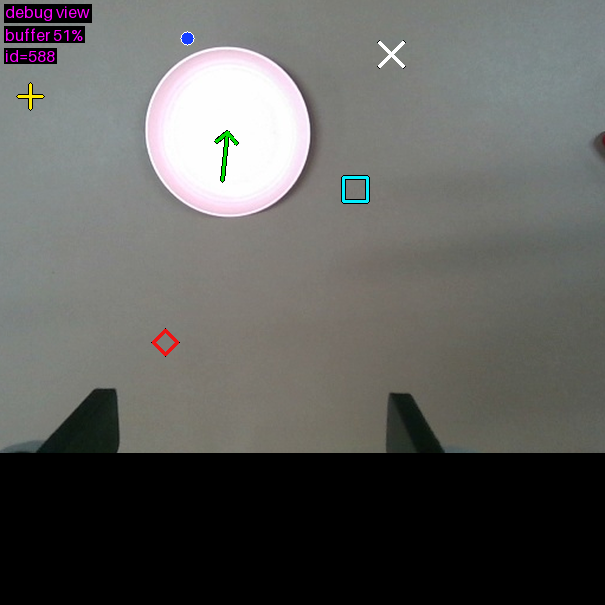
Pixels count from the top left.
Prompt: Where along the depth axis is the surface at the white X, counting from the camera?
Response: about 55.6 cm

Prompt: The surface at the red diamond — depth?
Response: about 61.8 cm

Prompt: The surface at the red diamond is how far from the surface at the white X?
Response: about 47.1 cm

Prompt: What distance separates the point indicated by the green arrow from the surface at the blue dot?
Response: about 11.9 cm

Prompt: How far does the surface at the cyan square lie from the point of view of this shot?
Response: about 58.2 cm

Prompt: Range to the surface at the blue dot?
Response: about 55.1 cm

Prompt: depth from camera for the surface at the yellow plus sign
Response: about 56.2 cm

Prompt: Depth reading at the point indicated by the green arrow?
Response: about 56.4 cm

